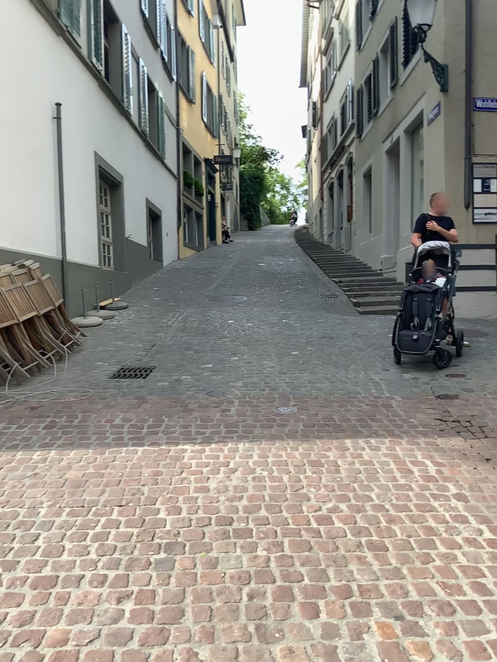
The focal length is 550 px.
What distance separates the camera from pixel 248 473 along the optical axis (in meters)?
3.21

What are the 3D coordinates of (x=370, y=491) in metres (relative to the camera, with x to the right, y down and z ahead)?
(0.67, 0.91, 3.00)

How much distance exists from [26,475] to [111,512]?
2.35 ft

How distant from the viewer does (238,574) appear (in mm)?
2285

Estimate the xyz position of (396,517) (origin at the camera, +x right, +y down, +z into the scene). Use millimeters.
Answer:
(737, 961, 2736)

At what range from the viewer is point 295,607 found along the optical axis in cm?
209

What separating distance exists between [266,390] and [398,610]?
2756 mm

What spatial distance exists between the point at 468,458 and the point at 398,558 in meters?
1.28

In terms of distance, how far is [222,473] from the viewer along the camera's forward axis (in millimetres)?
3207

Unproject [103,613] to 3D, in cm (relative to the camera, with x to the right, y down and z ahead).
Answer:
(-54, 108, 205)

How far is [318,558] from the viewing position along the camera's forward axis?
240 cm

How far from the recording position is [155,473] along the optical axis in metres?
3.20

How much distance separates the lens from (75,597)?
2141mm

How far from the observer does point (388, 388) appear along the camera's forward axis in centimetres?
488

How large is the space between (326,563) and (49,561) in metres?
1.19

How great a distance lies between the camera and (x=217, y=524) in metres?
2.66
